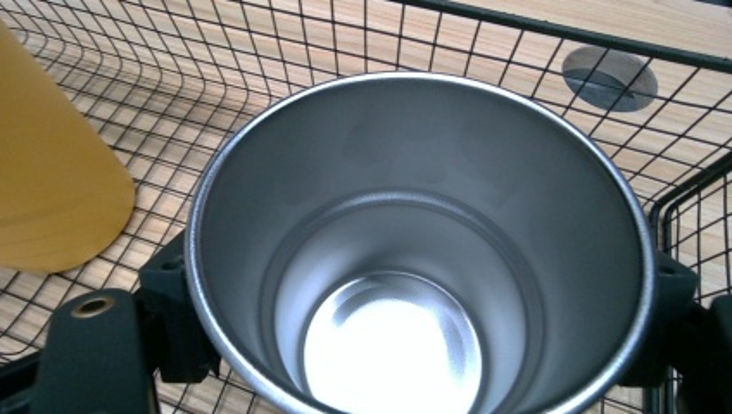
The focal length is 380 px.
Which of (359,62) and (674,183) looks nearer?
(674,183)

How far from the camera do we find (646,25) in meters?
0.222

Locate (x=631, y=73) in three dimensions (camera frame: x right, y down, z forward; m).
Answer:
(0.147, -0.074, 0.205)

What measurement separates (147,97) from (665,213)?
0.261 m

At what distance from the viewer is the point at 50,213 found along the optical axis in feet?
0.424

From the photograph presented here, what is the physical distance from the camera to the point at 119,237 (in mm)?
165

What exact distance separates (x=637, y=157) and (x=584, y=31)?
0.098 meters

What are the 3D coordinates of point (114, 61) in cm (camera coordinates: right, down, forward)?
(-14.5, -8.5, 21.5)

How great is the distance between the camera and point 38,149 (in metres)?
0.116

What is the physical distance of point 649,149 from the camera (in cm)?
18.3

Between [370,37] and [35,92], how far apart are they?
0.164m

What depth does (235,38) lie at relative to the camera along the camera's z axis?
0.223 meters

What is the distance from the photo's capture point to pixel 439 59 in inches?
8.37

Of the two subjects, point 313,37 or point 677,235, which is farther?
point 313,37

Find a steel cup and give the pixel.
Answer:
(415, 250)

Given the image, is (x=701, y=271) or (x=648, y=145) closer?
(x=701, y=271)

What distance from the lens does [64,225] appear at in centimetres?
13.7

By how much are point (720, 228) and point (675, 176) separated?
0.028 meters
